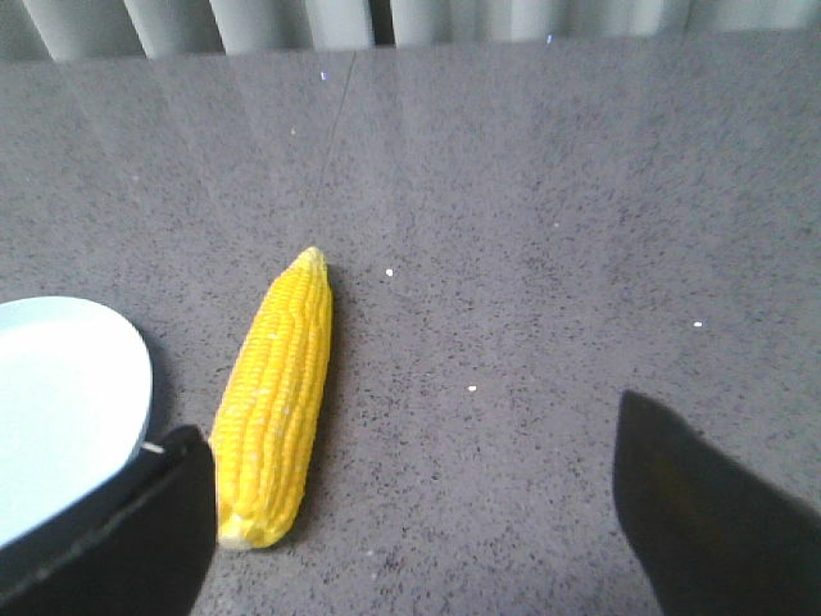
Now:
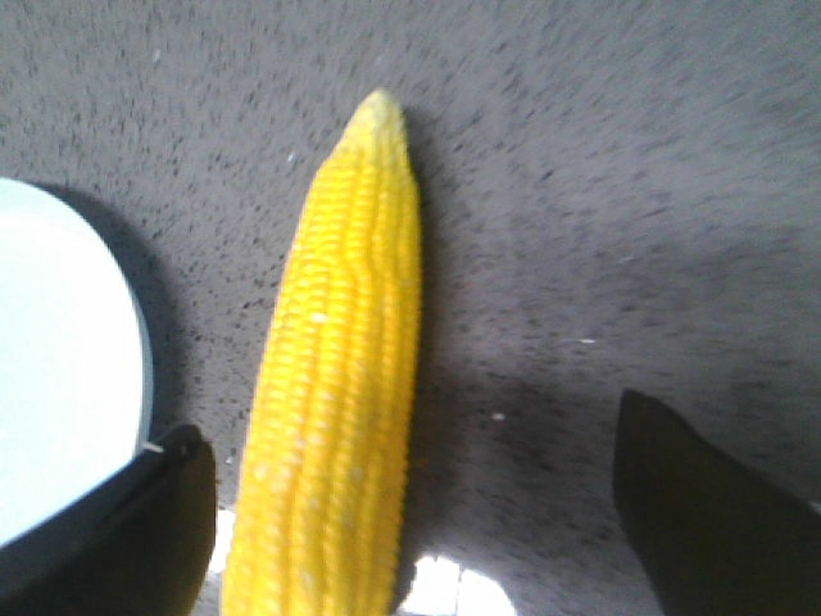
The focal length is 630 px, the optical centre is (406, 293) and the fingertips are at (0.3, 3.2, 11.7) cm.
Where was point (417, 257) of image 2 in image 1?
[329, 322]
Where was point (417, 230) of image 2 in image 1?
[330, 310]
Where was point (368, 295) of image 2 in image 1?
[300, 328]
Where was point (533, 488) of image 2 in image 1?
[393, 455]
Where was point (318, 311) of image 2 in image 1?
[271, 333]
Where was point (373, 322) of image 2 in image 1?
[302, 341]
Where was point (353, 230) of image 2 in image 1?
[294, 299]
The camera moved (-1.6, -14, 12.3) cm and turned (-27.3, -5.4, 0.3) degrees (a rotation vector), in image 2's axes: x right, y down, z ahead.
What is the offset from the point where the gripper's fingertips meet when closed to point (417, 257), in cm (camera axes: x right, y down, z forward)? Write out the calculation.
In image 1: (329, 322)
Lens distortion: small
Without the rotation = (329, 322) rotated by (27.3, 5.4, -0.3) degrees = (385, 5)
Shift in y = 5 - 257 = -252 px
Pixels from centre = 5 - 293 = -288 px
Depth = (focal length * move down - pixels from centre * move ahead) / shift = (630 * (-14) - (-288) * 12.3) / (-252) = (-8820 - (-3542.4)) / (-252) = -5277.6 / (-252) = 20.9 cm
Right of the camera = (x - centre x) * depth / focal length = (417 - 406) * 20.9 / 630 = 0.4 cm
Down from the camera = (y - centre y) * depth / focal length = (257 - 293) * 20.9 / 630 = -1.2 cm
Offset = (right, down, depth) - fingertips = (0.4, -1.2, 20.9) - (0.3, 3.2, 11.7) = (0.1, -4.4, 9.2) cm
Between the fingers? no
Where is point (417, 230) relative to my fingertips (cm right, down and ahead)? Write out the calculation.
In image 1: (330, 310)
Lens distortion: small
Without the rotation = (330, 310) rotated by (27.3, 5.4, -0.3) degrees = (385, -10)
Shift in y = -10 - 230 = -240 px
Pixels from centre = -10 - 293 = -303 px
Depth = (focal length * move down - pixels from centre * move ahead) / shift = (630 * (-14) - (-303) * 12.3) / (-240) = (-8820 - (-3726.9)) / (-240) = -5093.1 / (-240) = 21.2 cm
Right of the camera = (x - centre x) * depth / focal length = (417 - 406) * 21.2 / 630 = 0.4 cm
Down from the camera = (y - centre y) * depth / focal length = (230 - 293) * 21.2 / 630 = -2.1 cm
Offset = (right, down, depth) - fingertips = (0.4, -2.1, 21.2) - (0.3, 3.2, 11.7) = (0.1, -5.3, 9.5) cm
Between the fingers? no
